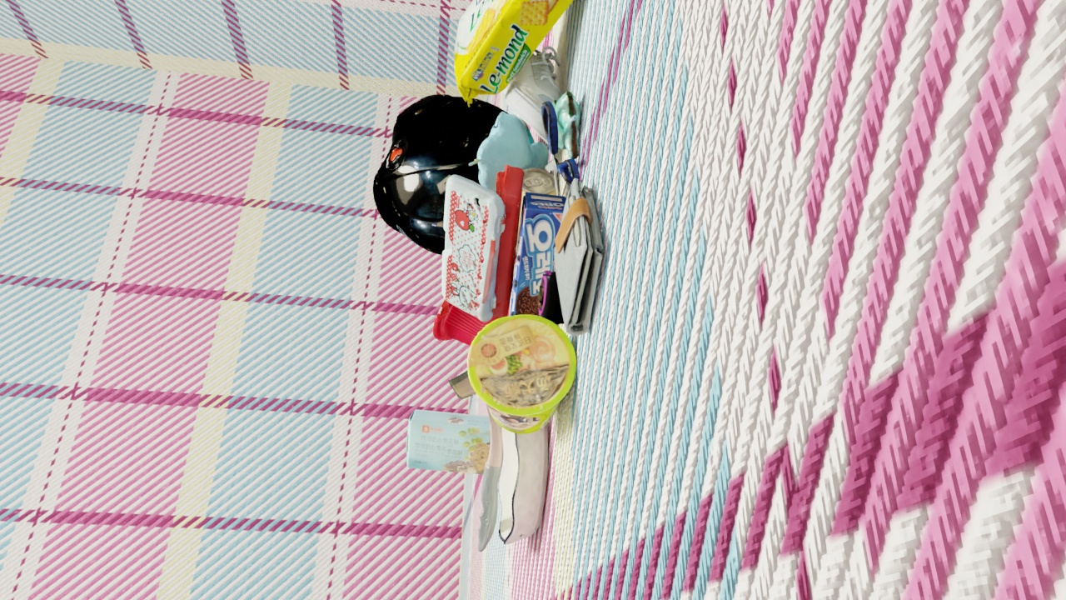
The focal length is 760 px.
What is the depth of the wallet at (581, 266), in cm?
74.2
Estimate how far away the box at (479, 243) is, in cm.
94.6
